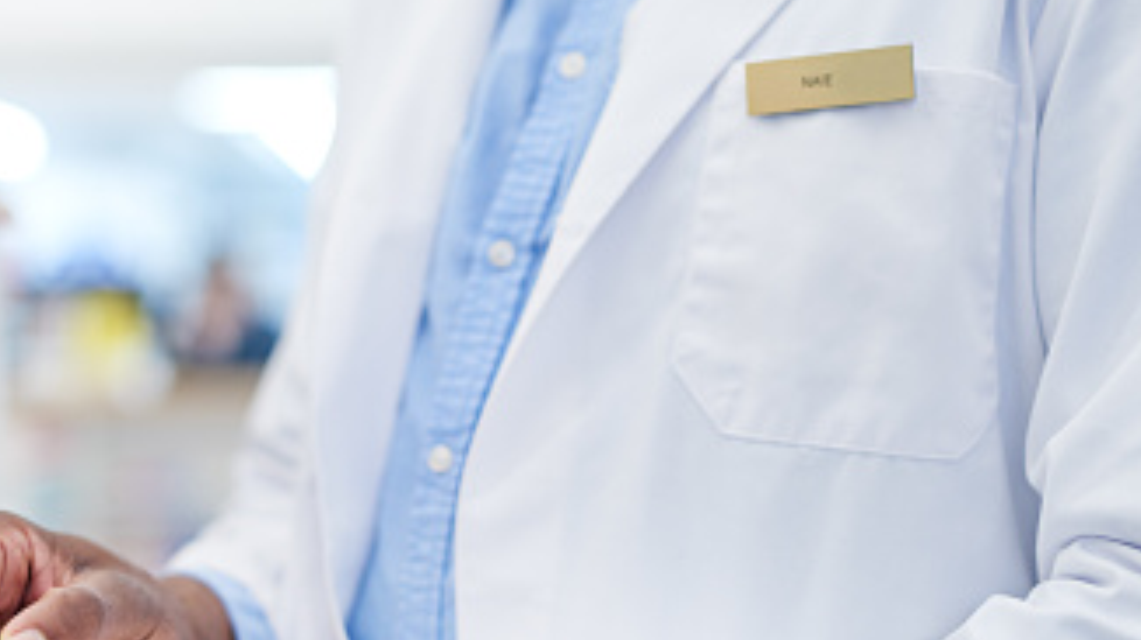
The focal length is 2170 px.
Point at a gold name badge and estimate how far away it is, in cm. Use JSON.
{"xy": [831, 82], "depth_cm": 75.1}
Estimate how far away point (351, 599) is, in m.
0.883
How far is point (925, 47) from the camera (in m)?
0.741
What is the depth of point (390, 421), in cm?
88.7
